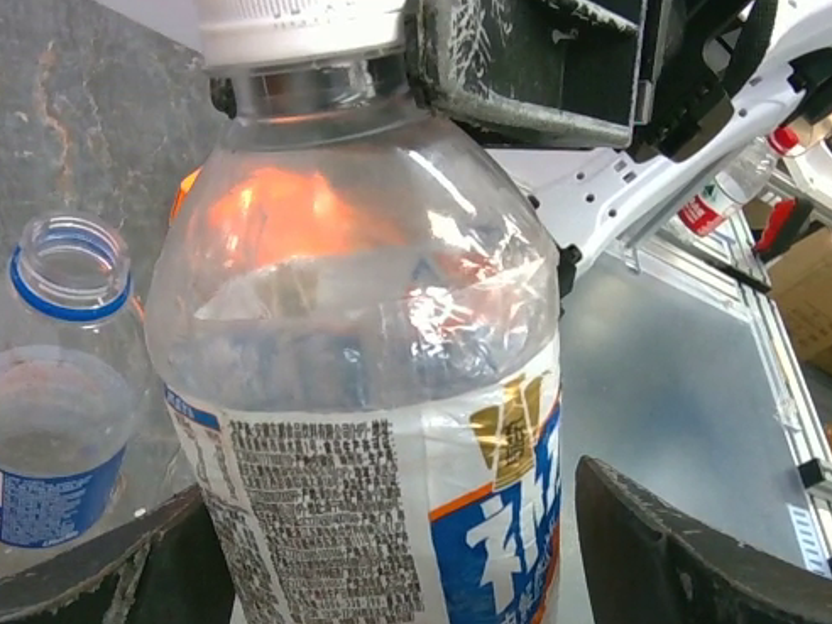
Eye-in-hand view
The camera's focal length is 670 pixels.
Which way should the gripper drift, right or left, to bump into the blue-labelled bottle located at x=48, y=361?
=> left
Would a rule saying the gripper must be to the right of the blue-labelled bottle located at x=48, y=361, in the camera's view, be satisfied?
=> yes
